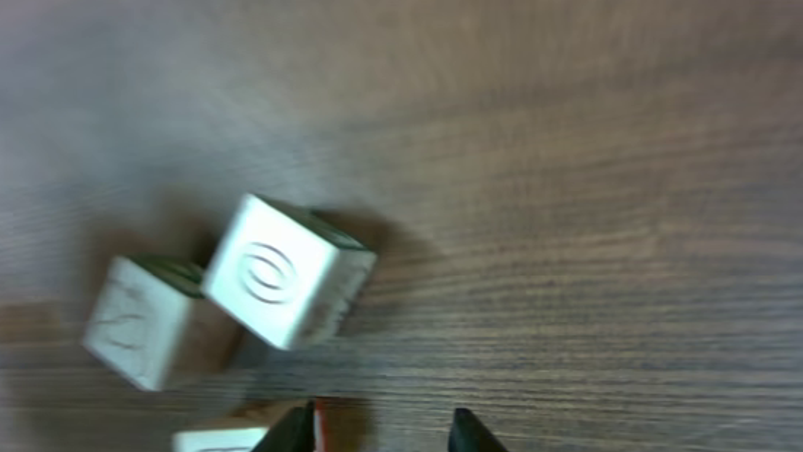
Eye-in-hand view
the circle near (267, 270) or the white bird cube near (161, 336) closer to fingers Answer: circle
